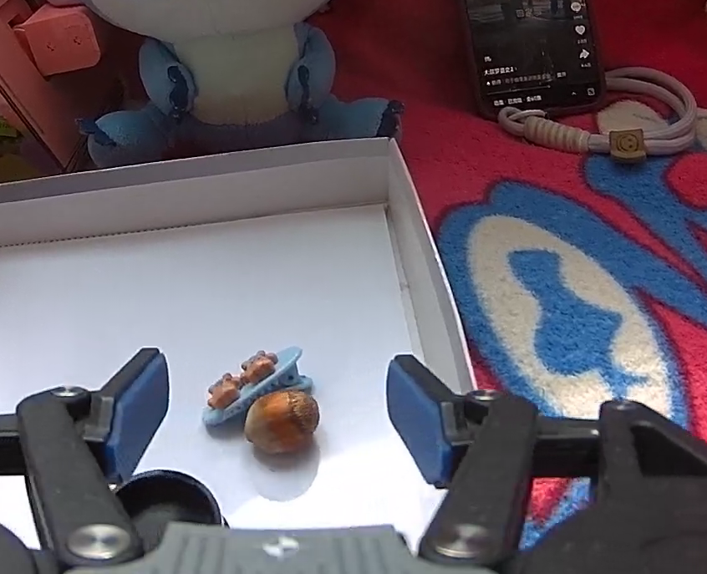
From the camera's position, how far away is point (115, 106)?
0.306 metres

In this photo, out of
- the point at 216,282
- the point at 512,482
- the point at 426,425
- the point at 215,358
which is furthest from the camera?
the point at 216,282

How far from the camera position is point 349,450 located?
0.193 m

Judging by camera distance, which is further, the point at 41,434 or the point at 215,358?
the point at 215,358

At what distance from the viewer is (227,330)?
229 millimetres

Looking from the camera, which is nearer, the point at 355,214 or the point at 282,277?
the point at 282,277

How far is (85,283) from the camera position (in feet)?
0.816

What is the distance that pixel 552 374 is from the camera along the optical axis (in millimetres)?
206

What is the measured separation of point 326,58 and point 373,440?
186 mm

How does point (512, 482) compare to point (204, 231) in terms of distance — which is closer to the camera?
point (512, 482)

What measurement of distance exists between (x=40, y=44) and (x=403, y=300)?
229mm

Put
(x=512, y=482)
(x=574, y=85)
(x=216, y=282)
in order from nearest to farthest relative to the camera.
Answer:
(x=512, y=482), (x=216, y=282), (x=574, y=85)

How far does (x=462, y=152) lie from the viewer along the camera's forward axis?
0.308m

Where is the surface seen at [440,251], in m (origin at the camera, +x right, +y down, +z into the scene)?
(0.036, -0.014, 0.253)

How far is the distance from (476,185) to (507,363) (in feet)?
0.343

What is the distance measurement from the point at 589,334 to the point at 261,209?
14.7 centimetres

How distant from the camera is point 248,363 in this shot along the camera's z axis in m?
0.202

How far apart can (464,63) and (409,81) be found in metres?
0.034

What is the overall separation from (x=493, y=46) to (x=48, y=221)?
0.252 meters

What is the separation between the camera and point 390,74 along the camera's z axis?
1.135 ft

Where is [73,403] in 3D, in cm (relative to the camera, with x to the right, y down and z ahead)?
(-4.4, 2.0, 9.1)

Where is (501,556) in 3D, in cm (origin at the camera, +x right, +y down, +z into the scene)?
(1.6, 2.8, 6.0)

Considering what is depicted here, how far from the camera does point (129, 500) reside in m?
0.153
